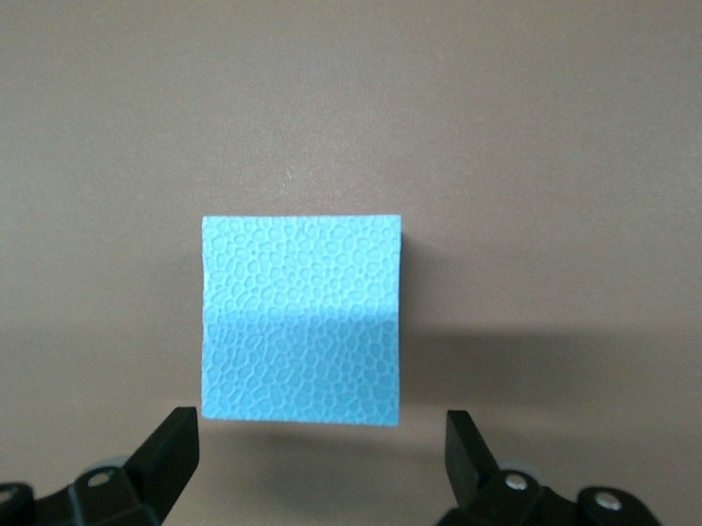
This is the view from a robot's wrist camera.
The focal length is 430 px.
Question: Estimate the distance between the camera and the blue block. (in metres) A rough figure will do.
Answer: 0.12 m

